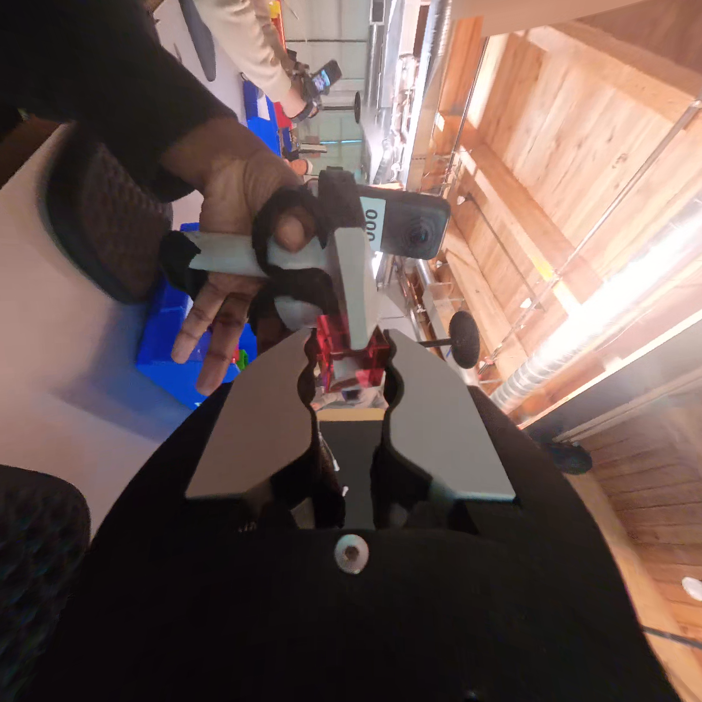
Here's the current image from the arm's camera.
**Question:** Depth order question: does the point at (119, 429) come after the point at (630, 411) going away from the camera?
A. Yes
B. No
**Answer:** B. No

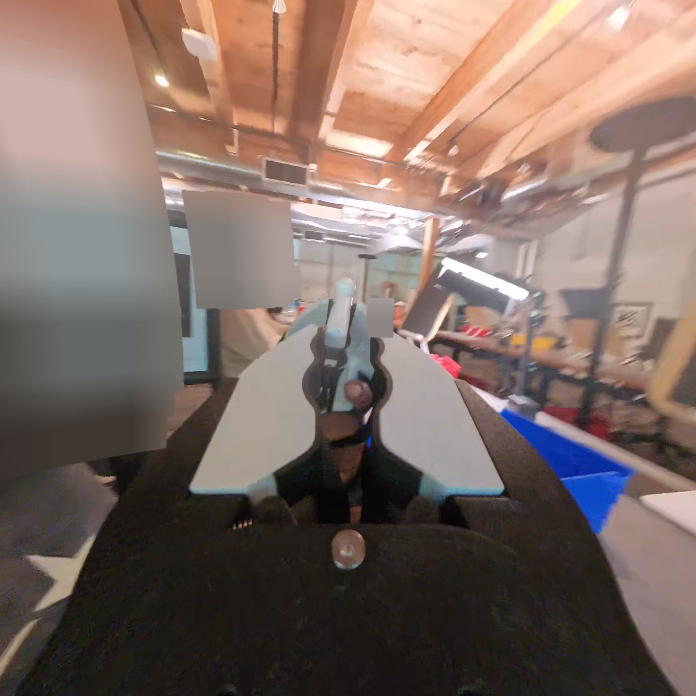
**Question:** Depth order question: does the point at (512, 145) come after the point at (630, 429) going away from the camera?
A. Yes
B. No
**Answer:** A. Yes

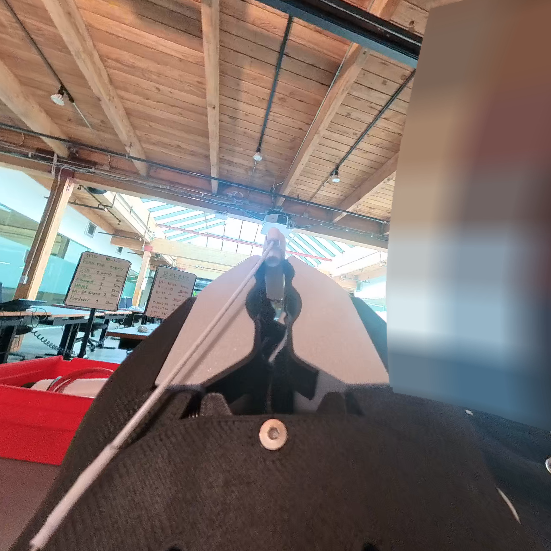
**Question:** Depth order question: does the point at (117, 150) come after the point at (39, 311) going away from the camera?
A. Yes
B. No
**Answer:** A. Yes

